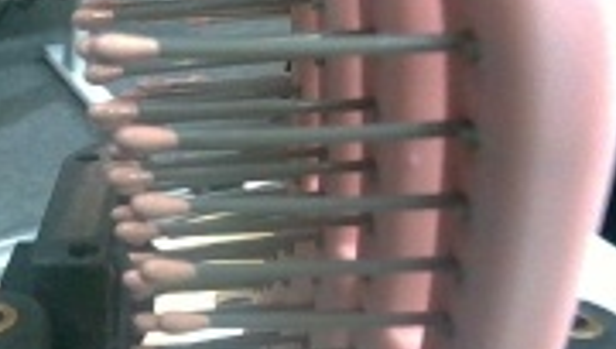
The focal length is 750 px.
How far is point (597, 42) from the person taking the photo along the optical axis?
55mm

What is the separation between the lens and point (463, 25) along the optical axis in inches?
2.21

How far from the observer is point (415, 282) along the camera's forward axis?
66mm

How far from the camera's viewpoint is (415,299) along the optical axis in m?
0.07

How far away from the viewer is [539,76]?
5.5 centimetres

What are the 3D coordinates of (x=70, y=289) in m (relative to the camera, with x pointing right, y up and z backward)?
(-0.025, -0.012, -0.076)

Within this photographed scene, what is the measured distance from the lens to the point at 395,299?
67mm

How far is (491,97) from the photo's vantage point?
0.06m

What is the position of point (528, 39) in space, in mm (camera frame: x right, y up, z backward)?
(15, 9, -54)

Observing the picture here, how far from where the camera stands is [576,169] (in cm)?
5.8

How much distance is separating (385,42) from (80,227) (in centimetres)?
4.3

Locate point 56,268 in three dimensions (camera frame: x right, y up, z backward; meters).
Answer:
(-0.027, -0.010, -0.076)

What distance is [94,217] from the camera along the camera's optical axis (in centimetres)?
8.6
